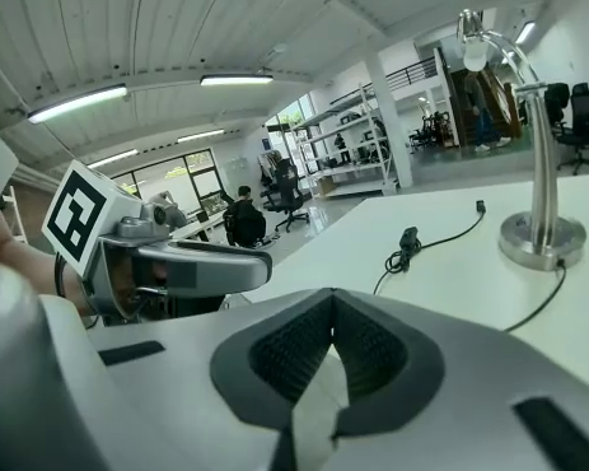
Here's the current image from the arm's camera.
nearer of pixel (266, 94) and pixel (280, 141) = pixel (266, 94)
pixel (402, 163)/pixel (311, 27) closer to camera = pixel (311, 27)
pixel (266, 94) to pixel (280, 141) straight line = 1.45 m
Euclidean pixel (402, 163)–pixel (234, 129) = 4.32 m
nearer to lens (pixel (508, 158) / pixel (234, 129)) = pixel (508, 158)
